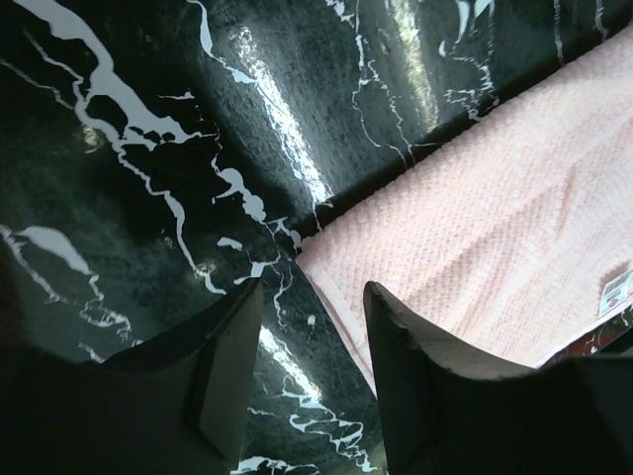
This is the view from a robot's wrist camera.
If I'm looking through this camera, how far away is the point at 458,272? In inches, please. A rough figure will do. It's roughly 9 inches from the lens.
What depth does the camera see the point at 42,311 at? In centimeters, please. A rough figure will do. 15 centimeters from the camera.
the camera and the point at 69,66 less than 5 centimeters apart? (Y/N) N
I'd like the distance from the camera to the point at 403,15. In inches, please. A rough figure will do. About 6 inches.
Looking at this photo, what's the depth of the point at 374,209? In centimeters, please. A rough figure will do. About 18 centimeters.
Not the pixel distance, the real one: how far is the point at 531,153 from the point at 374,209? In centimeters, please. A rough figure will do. I'd say 9 centimeters.
